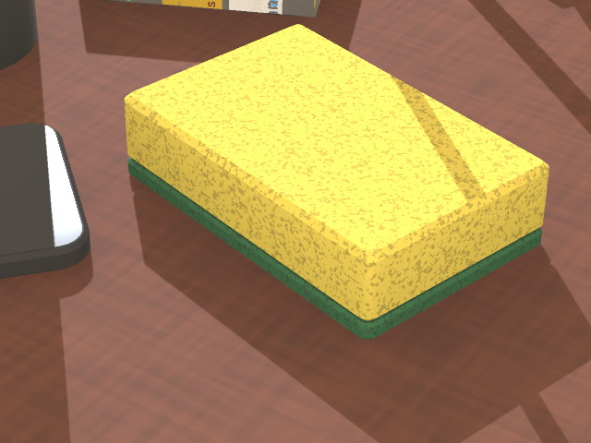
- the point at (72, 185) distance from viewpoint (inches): 20.4
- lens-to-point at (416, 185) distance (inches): 18.9
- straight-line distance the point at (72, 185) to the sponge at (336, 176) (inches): 3.5
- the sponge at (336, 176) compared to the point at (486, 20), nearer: sponge at (336, 176)
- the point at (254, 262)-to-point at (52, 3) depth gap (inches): 5.3
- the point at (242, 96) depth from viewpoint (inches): 20.5
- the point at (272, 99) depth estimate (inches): 20.4
